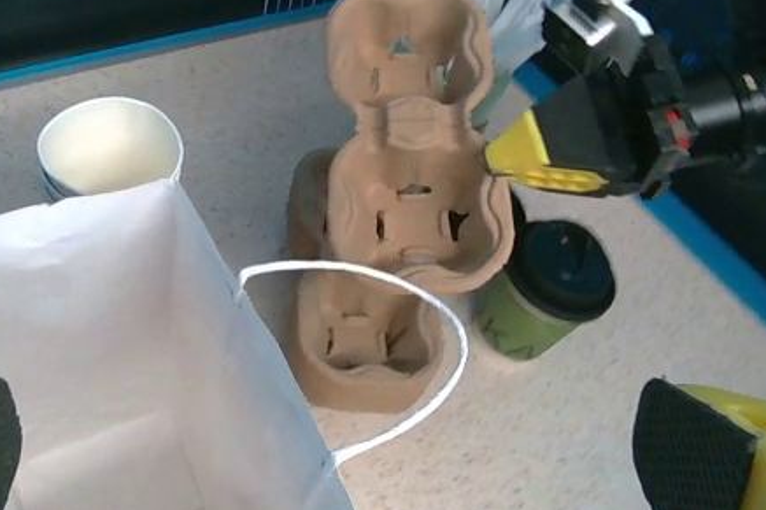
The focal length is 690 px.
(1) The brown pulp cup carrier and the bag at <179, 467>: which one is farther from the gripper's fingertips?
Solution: the bag
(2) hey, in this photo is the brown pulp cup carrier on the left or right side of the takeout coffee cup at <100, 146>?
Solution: right
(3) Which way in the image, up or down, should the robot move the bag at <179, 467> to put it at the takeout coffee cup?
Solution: up
